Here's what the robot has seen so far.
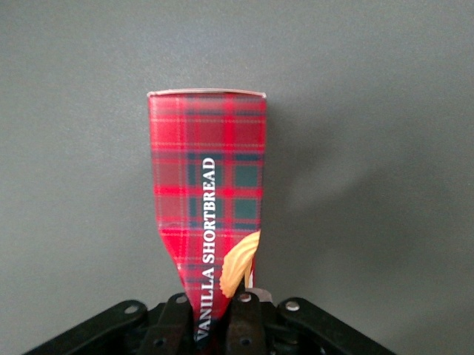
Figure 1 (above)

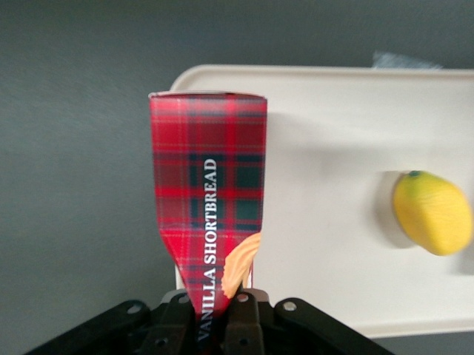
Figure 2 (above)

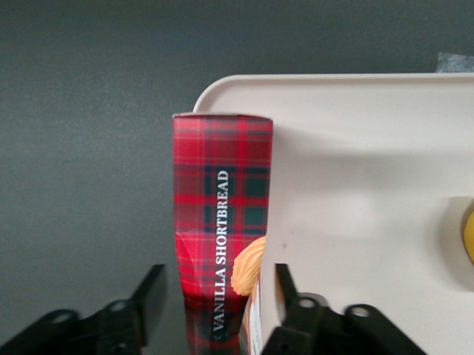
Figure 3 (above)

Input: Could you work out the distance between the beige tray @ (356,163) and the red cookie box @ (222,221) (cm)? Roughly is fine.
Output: The segment joining the beige tray @ (356,163) and the red cookie box @ (222,221) has a length of 15 centimeters.
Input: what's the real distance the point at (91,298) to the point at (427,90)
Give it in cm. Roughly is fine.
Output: In the real scene, the point at (91,298) and the point at (427,90) are separated by 32 centimeters, point to point.
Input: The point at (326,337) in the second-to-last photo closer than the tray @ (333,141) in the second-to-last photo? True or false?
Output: true
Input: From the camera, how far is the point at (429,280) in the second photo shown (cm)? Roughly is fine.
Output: The distance between the lens and the point at (429,280) in the second photo shown is 31 centimeters.
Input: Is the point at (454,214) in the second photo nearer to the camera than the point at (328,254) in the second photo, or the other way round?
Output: In the comparison between the point at (328,254) in the second photo and the point at (454,214) in the second photo, the closer to the camera is the point at (454,214) in the second photo.
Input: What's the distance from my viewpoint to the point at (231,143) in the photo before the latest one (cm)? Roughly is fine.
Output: The photo places the point at (231,143) in the photo before the latest one at a depth of 10 centimeters.
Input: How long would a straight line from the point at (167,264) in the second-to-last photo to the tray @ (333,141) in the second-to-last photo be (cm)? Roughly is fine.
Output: Going straight from the point at (167,264) in the second-to-last photo to the tray @ (333,141) in the second-to-last photo covers 20 centimeters.
